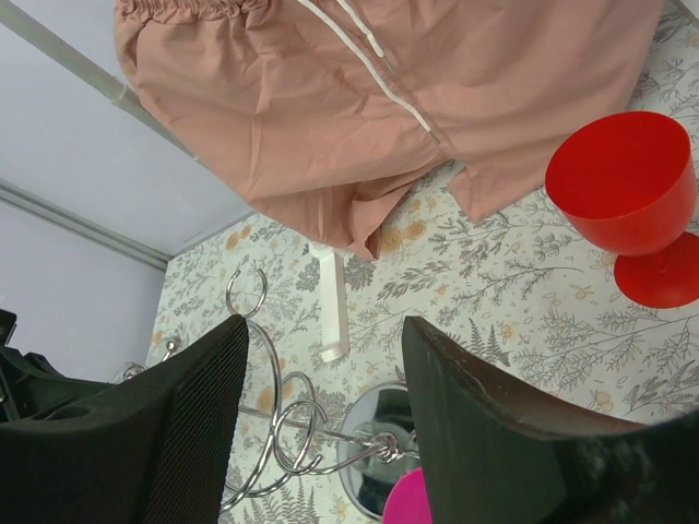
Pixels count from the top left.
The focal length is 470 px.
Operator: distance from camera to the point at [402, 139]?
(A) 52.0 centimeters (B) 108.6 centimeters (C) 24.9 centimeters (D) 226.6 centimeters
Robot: A
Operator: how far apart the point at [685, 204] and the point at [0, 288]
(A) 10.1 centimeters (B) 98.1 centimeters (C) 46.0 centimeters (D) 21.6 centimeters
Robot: B
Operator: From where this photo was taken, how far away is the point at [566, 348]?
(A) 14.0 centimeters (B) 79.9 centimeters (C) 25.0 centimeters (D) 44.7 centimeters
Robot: D
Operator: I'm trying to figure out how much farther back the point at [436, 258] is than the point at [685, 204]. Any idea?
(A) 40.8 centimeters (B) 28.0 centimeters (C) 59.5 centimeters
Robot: B
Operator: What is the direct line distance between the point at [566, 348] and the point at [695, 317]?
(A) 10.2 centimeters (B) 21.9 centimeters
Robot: A
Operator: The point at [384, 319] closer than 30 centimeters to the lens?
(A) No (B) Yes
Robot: A
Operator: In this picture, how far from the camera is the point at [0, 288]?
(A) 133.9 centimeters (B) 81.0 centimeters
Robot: B
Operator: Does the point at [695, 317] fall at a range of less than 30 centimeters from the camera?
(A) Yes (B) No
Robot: B
